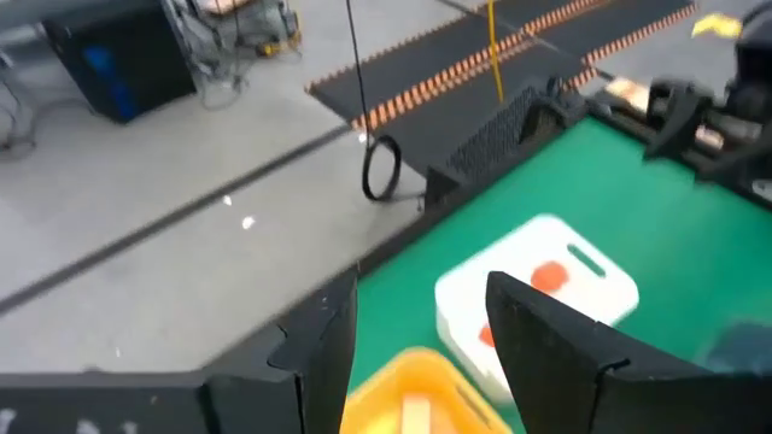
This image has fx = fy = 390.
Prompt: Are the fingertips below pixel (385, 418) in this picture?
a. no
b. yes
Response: a.

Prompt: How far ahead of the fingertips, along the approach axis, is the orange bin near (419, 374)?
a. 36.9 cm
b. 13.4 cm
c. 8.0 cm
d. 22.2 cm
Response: d.

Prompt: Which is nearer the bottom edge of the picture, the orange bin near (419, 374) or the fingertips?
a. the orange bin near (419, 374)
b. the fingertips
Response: a.

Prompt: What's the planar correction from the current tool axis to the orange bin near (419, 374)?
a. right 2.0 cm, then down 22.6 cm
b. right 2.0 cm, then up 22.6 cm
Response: a.

